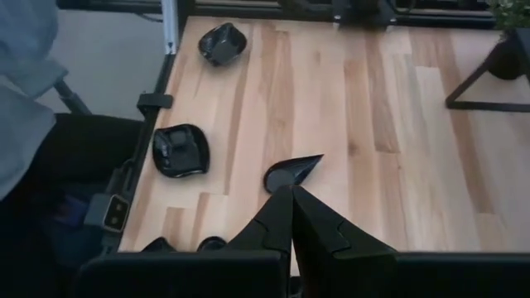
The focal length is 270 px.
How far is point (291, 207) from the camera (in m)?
0.084
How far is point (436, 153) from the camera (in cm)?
42.4
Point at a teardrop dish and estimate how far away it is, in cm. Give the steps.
Pixel: (291, 172)
Endpoints: (263, 182), (317, 163)
Size in the image = √((317 - 263)² + (182 - 163)²) = 57 px
Physical size ≈ 8.4 cm
Depth = focal length × physical size / size in the image = 270 × 8.4 / 57 = 39.8 cm
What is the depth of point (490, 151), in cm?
42.4
